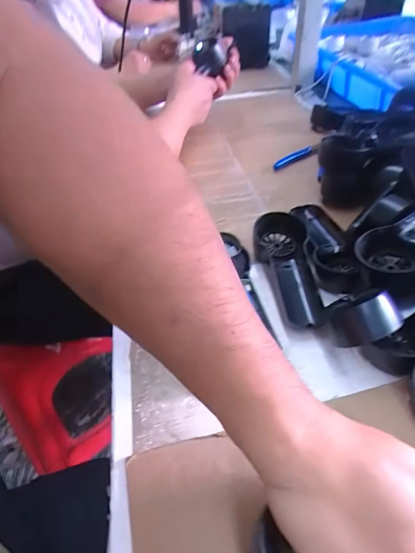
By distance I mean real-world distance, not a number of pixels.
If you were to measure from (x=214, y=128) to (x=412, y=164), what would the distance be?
373mm

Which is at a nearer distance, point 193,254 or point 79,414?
point 193,254

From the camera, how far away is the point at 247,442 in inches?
7.25

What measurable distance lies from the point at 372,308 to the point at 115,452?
23.3 centimetres

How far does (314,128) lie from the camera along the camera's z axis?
67.8 cm

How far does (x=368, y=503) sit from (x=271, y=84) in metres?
0.955

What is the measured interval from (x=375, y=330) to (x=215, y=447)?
0.157 m

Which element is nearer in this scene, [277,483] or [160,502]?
[277,483]

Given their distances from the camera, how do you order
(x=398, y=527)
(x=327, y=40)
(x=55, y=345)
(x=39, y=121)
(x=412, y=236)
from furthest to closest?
(x=327, y=40) → (x=55, y=345) → (x=412, y=236) → (x=39, y=121) → (x=398, y=527)

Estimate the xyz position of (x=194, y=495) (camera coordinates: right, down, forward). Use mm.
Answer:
(-9, 154, 266)

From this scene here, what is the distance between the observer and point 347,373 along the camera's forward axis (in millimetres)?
328

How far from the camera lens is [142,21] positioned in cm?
138.7

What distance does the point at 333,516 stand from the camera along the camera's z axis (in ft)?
0.542

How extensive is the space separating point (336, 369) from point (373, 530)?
17.8 centimetres

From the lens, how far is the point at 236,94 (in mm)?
833

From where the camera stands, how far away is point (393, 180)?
454 millimetres

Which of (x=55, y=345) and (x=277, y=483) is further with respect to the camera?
(x=55, y=345)

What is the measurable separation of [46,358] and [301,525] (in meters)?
0.699

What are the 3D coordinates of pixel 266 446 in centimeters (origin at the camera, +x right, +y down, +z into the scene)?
(2.8, 8.1, 18.0)

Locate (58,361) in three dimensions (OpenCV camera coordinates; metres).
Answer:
(-0.305, 0.174, 0.772)

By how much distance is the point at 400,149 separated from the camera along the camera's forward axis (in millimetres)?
451

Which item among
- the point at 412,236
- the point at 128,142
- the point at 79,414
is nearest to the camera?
the point at 128,142

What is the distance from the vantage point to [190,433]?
0.972 ft
